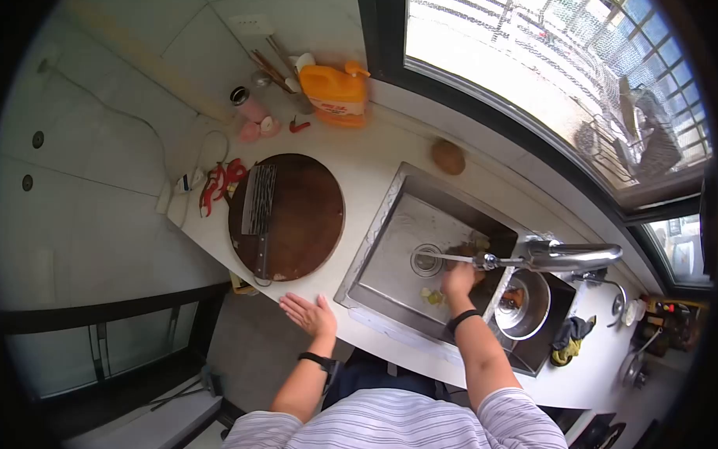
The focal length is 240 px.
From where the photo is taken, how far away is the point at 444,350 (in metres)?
0.568

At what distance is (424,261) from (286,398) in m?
0.606

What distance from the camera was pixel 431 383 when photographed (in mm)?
524

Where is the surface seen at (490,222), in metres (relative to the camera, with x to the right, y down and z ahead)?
(0.454, -0.004, 0.744)

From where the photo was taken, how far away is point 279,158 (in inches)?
24.76

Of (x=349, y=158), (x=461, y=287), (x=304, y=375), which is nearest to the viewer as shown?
(x=304, y=375)

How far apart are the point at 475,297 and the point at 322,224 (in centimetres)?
53.0

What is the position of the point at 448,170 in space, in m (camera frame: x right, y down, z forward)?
(0.233, -0.138, 0.584)

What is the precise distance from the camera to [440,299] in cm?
77.2

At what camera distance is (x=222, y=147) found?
0.671 metres

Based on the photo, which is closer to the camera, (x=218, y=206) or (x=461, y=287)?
(x=461, y=287)

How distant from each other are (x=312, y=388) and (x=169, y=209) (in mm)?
748

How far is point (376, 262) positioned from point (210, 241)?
549mm

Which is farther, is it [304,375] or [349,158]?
[349,158]

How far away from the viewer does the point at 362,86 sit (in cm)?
46.5

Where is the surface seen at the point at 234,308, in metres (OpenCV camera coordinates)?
(-0.820, 0.559, 1.373)

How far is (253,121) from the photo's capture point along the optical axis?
0.650m

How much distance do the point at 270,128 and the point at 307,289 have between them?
1.551 feet

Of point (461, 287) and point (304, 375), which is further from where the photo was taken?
point (461, 287)

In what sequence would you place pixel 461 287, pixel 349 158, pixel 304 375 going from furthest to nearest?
pixel 349 158
pixel 461 287
pixel 304 375

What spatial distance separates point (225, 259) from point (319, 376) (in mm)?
443

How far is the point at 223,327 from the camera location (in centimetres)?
137.5

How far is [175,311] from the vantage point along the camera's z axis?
3.636 ft
